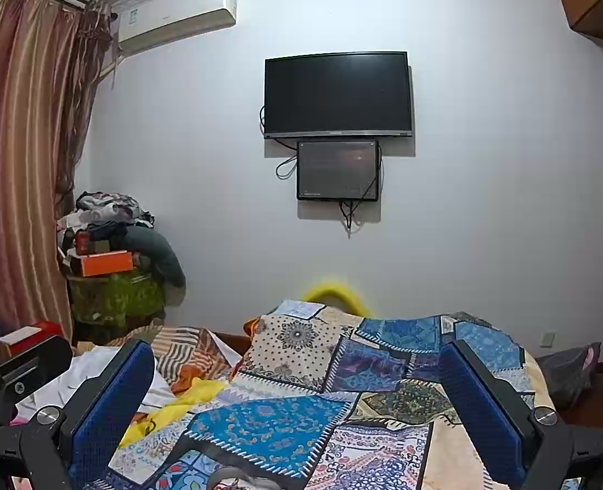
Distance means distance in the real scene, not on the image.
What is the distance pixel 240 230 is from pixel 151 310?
28.13 inches

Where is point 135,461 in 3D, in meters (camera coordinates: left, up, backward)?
(0.280, -0.368, -0.440)

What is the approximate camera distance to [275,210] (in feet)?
5.872

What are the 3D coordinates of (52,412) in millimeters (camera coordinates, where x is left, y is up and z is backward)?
(70, -48, -68)

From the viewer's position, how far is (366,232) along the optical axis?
1.687 m

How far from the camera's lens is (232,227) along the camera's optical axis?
186.1cm

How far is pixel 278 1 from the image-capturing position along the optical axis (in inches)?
63.89

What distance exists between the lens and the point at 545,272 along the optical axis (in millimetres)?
1461

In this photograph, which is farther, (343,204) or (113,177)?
(113,177)

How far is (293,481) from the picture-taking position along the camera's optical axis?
16.01 inches

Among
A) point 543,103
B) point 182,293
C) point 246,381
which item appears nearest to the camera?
point 246,381

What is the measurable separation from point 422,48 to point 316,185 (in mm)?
945

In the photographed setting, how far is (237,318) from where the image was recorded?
1929 mm

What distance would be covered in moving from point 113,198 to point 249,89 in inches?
39.21

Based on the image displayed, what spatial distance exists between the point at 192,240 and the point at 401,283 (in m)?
1.203

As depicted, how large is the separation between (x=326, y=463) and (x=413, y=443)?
0.136 metres

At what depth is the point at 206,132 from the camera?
1.830 m

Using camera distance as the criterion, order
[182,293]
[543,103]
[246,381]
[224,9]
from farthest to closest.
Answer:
1. [182,293]
2. [224,9]
3. [543,103]
4. [246,381]

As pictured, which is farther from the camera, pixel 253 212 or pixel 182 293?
pixel 182 293

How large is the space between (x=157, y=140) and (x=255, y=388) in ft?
5.619

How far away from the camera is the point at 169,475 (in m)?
0.392

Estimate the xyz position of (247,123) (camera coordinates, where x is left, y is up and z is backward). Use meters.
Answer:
(0.296, 0.670, -1.765)

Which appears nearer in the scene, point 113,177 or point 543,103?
point 543,103
